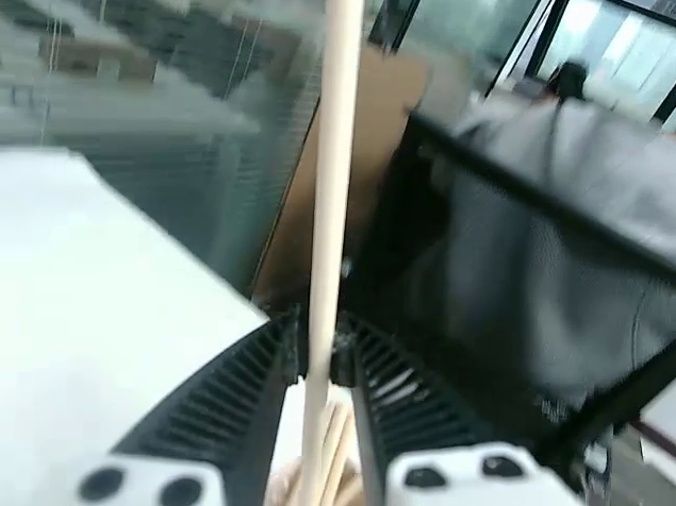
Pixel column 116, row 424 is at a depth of 36.9 centimetres.
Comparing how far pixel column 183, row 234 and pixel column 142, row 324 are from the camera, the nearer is pixel column 142, row 324.
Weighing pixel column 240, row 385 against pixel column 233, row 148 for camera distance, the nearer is pixel column 240, row 385.
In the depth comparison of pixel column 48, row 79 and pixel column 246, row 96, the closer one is pixel column 48, row 79.
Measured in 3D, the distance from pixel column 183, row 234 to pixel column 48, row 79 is 32.6 centimetres.
